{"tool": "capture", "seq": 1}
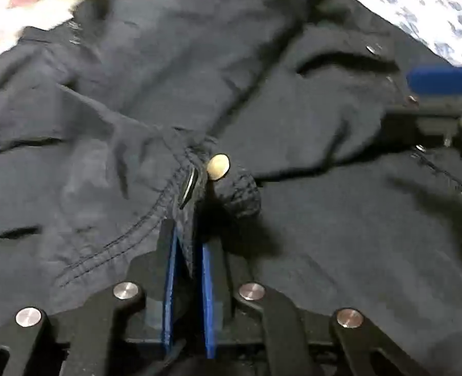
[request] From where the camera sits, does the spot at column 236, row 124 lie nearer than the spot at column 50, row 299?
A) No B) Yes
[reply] A)
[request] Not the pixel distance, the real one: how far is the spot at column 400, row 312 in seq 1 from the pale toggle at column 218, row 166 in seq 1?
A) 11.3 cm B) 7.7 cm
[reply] A)
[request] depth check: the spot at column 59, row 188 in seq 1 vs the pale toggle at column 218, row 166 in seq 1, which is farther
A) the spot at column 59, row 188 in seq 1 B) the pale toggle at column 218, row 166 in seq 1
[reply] A)
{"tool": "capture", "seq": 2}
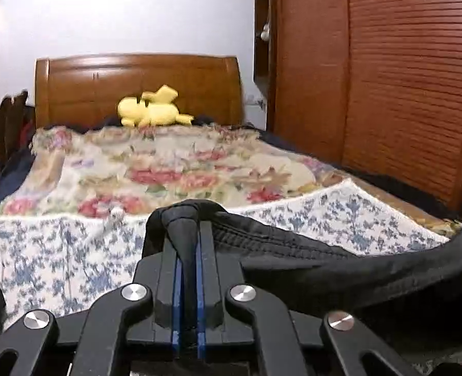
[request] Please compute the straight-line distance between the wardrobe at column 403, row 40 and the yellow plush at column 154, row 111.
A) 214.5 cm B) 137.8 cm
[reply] B)
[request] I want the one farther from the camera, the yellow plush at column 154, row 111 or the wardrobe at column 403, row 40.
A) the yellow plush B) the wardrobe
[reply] A)
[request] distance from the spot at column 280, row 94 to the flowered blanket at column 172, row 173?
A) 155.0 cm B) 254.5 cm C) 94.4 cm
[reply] C)
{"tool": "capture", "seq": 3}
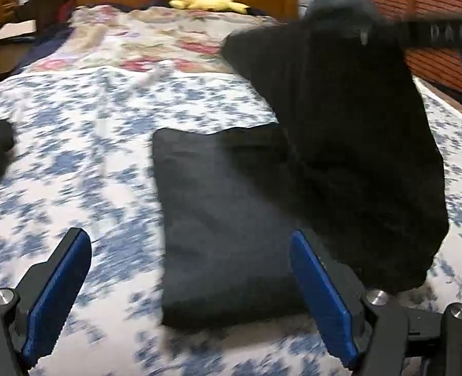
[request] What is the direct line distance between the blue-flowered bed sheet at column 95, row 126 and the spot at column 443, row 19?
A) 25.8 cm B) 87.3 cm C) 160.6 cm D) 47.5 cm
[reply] D)
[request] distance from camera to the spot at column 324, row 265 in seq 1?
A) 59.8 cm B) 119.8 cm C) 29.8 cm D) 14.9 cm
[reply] D)
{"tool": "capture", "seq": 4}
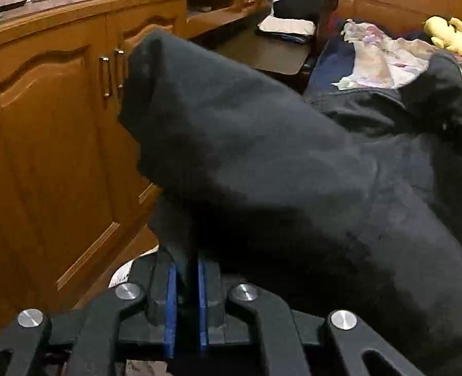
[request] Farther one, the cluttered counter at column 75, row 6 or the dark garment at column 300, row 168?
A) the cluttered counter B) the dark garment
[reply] A)
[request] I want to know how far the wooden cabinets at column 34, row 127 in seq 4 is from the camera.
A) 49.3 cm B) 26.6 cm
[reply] A)
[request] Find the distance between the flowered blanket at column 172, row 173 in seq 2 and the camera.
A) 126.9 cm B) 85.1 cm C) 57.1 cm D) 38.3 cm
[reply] A)
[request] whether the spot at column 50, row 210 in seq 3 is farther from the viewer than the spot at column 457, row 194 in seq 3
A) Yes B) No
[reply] B)
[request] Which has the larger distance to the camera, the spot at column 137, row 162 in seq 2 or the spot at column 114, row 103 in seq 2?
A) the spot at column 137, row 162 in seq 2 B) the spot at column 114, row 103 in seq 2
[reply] B)
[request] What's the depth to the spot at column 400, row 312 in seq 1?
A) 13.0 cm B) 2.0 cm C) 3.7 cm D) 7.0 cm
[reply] A)
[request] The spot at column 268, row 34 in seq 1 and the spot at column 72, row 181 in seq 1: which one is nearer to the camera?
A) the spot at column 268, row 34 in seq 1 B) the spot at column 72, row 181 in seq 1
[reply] B)
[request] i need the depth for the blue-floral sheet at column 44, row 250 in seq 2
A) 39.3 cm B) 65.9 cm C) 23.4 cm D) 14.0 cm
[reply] B)
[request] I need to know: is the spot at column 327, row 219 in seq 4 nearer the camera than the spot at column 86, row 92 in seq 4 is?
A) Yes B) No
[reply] A)
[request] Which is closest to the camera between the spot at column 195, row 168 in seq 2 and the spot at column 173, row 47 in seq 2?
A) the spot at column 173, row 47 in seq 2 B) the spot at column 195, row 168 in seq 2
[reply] B)
